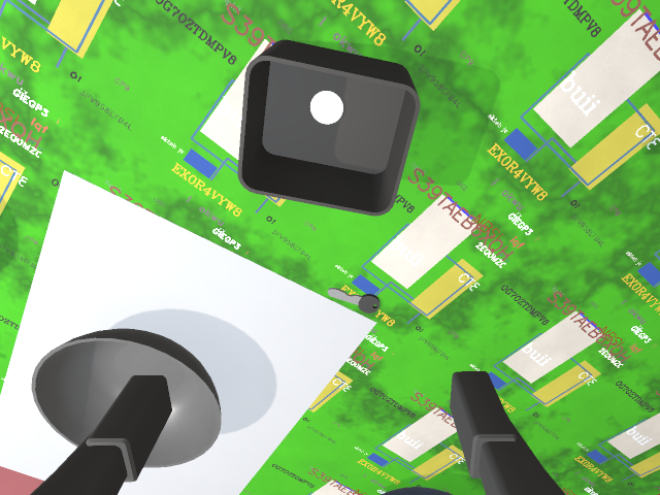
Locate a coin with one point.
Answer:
(327, 106)

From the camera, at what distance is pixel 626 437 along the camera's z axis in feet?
1.517

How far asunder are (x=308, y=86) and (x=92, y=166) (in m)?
0.173

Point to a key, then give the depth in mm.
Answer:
[357, 299], 395 mm

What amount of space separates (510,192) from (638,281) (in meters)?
0.138

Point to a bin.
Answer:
(315, 150)

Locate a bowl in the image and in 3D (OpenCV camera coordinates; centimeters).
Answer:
(102,373), at (-21.5, 12.0, 45.4)

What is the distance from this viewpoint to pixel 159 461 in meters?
0.451

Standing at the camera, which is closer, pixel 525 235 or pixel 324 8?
pixel 324 8

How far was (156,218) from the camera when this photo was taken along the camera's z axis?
14.63 inches

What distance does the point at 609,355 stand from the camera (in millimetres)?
410

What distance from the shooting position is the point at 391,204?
280 mm

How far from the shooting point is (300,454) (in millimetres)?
508

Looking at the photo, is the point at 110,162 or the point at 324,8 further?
the point at 110,162

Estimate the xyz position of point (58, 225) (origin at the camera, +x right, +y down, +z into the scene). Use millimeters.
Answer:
(-215, -18, 381)

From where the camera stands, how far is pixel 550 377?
42.9 cm

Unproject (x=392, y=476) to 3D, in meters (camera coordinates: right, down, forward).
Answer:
(0.069, 0.254, 0.518)

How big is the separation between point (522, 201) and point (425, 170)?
0.252ft

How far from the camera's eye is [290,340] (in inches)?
16.79

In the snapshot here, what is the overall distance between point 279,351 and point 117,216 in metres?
0.180
